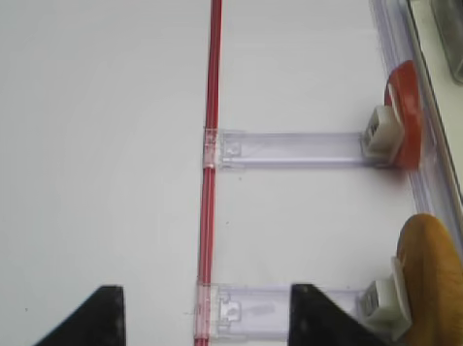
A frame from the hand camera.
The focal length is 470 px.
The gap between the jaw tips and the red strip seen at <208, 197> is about 265 millimetres.
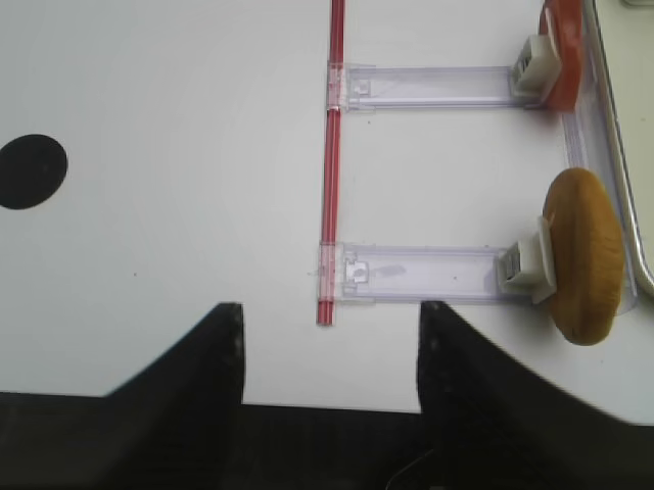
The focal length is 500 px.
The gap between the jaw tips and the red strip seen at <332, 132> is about 258 millimetres.
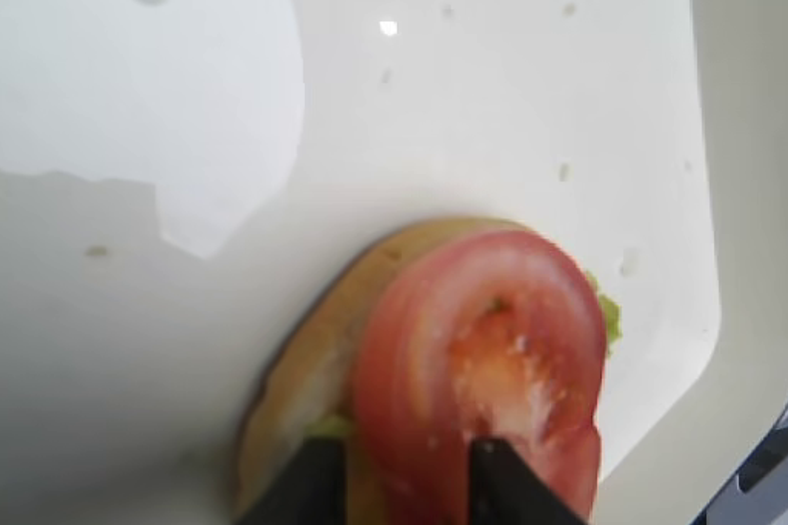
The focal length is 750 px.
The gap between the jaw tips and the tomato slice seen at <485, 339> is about 29 millimetres.
